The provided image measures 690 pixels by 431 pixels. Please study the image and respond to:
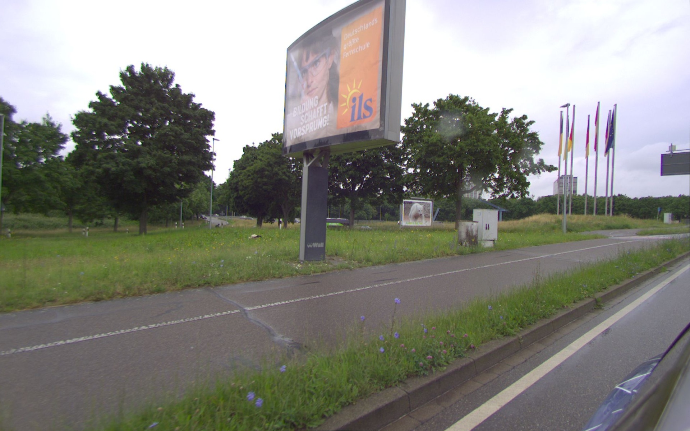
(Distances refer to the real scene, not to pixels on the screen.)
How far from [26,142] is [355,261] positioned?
1771 inches

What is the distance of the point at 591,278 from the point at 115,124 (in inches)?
1303

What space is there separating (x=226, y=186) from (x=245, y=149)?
20.2ft

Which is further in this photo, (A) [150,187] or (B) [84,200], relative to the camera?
(B) [84,200]

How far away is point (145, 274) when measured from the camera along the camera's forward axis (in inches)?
242

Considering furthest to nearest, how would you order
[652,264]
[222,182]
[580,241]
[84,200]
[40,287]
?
1. [222,182]
2. [84,200]
3. [580,241]
4. [652,264]
5. [40,287]

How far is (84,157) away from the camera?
3114 cm

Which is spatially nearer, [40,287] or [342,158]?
[40,287]

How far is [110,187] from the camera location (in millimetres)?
30525

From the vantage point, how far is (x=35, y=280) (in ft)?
18.5

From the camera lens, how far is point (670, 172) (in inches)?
984

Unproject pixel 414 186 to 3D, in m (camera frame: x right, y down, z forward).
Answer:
(8.21, -2.59, 39.32)

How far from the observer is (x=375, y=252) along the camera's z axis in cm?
948

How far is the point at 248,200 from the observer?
4537 cm

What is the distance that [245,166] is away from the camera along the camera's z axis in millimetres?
51462

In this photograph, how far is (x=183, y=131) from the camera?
117ft

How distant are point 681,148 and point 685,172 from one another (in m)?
1.64

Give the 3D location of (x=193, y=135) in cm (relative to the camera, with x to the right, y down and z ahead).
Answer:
(-1262, -629, 3058)

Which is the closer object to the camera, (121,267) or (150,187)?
(121,267)

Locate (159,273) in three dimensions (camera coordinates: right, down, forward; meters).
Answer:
(-3.18, 1.05, 6.26)

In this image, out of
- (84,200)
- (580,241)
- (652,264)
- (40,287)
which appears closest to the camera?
(40,287)

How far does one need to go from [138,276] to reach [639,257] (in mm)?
12282

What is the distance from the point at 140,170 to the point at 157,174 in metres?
1.18
